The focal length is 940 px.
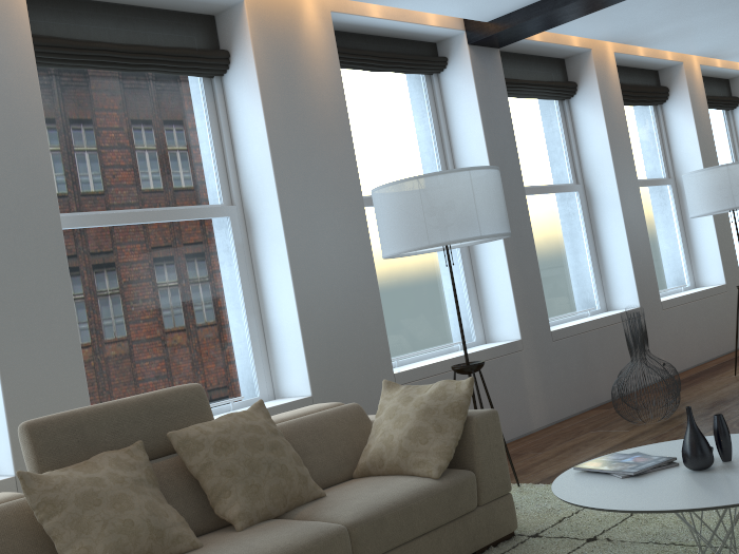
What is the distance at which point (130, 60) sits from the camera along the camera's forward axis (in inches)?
200

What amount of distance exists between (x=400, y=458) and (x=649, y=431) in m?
2.67

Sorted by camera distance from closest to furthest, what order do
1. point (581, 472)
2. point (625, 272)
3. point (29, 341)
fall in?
point (581, 472) → point (29, 341) → point (625, 272)

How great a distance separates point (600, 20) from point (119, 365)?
182 inches

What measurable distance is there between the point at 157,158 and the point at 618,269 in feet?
15.0

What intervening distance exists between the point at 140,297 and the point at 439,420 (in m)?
1.89

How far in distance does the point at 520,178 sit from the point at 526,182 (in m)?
0.72

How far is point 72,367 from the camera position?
4.35 metres

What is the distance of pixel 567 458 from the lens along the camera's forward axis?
5689 mm

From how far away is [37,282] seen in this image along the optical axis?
4.28 meters

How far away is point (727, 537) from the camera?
3.20m

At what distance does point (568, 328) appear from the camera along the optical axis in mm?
7309

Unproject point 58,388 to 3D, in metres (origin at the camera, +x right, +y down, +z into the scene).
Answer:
(-1.41, 0.51, 4.29)

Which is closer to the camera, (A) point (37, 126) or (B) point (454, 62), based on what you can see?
(A) point (37, 126)

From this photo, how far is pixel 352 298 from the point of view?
5.68 metres

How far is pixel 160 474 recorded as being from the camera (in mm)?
3636

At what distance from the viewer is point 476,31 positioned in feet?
22.4

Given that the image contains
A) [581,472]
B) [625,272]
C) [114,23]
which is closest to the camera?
[581,472]

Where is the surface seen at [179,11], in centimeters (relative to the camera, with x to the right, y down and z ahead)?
(-110, -154, 542)

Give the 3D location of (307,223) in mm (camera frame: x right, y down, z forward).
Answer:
(-362, -317, 5506)

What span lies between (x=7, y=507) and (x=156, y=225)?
2.20 metres

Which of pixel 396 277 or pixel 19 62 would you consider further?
pixel 396 277

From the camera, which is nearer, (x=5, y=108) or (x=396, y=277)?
(x=5, y=108)
